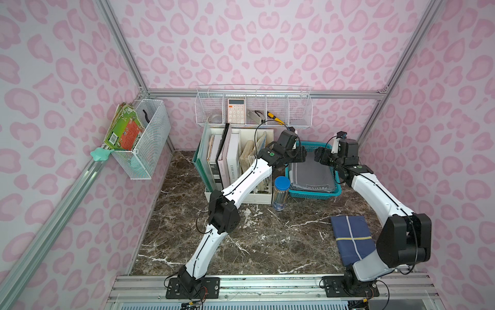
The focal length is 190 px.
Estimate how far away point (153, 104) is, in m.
1.00
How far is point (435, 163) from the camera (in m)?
0.75
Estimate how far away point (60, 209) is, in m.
0.54
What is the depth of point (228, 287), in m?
0.76
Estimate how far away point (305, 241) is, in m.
0.86
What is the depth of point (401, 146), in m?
0.92
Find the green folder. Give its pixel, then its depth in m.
(202, 160), 0.776 m
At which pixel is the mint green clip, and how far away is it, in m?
(98, 155), 0.633 m
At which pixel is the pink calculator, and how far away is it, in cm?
(236, 106), 96.5 cm
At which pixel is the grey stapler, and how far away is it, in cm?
(256, 116), 100.9 cm
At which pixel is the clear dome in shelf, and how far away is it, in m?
(217, 118), 0.999 m
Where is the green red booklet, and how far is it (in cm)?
(125, 128), 74.5 cm
